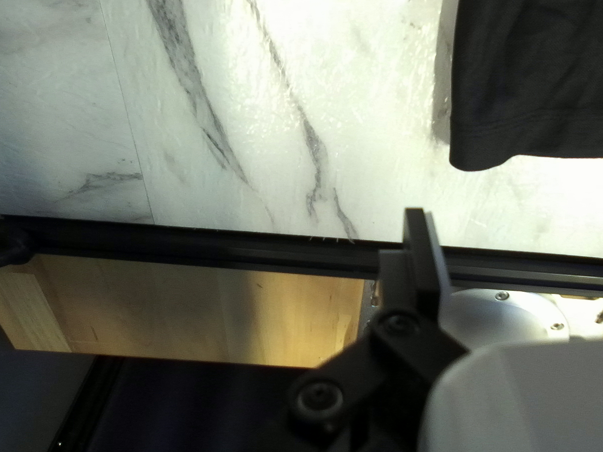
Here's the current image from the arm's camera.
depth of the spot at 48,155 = 30.8 centimetres
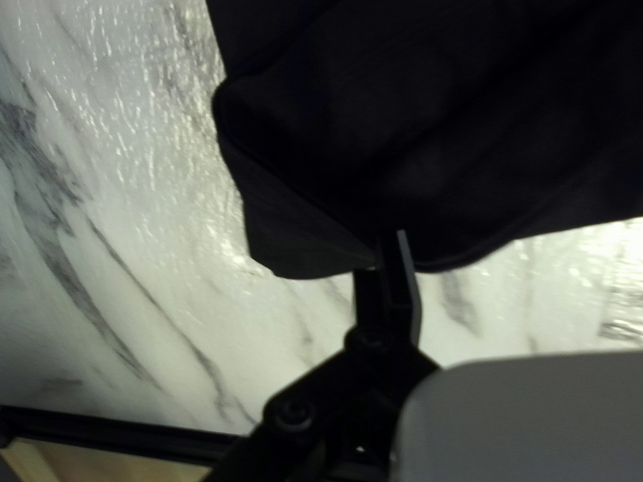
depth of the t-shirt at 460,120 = 18.0 centimetres
